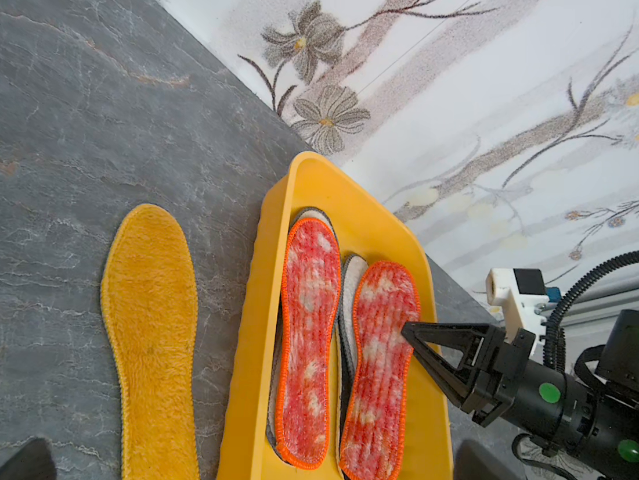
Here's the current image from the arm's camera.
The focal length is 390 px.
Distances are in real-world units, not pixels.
Input: Please estimate how far pixel (x=252, y=273) lies from pixel (x=114, y=113).
Output: Taking depth into account, pixel (x=252, y=273) and pixel (x=114, y=113) are 184 mm apart.
Input: What's the z-distance of pixel (x=502, y=356) from the camera?
Output: From the viewpoint of this photo, pixel (x=502, y=356) is 336 mm away.
Input: Tell me how far into the scene pixel (x=245, y=356) sits, measured from the camera.
Output: Relative to the camera, pixel (x=245, y=356) sits at a depth of 302 mm.
Input: Need to know if pixel (x=114, y=113) is further from the camera than pixel (x=67, y=349). (yes/no)
Output: yes
Input: How far into the scene is pixel (x=242, y=194), counting from the camera?
Output: From the look of it, pixel (x=242, y=194) is 411 mm from the camera.
Input: Estimate the camera's range to pixel (x=252, y=273).
Output: Pixel (x=252, y=273) is at a depth of 358 mm.
